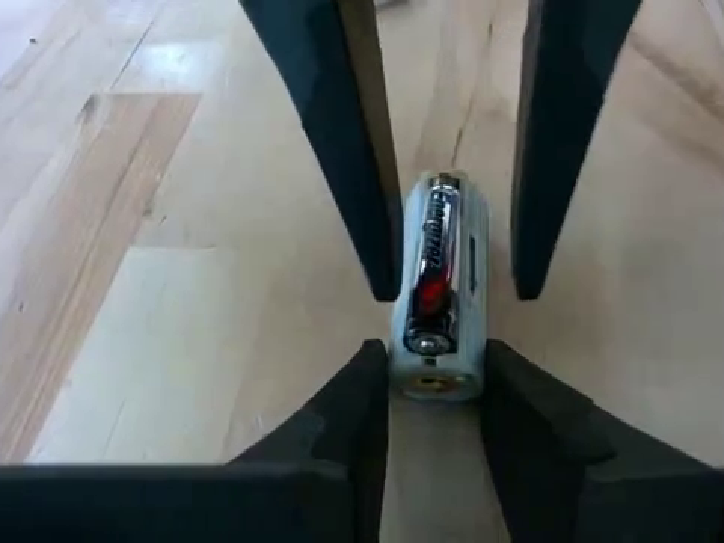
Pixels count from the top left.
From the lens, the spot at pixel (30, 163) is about 17.4 cm away.
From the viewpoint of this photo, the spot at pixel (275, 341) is 12.2 cm away.
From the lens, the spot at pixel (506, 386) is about 8.3 cm away.
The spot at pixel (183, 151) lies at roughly 16.7 cm from the camera.
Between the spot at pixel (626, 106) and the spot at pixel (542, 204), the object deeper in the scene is the spot at pixel (626, 106).
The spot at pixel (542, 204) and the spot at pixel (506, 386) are 3.2 cm apart.
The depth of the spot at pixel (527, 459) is 7.3 cm.
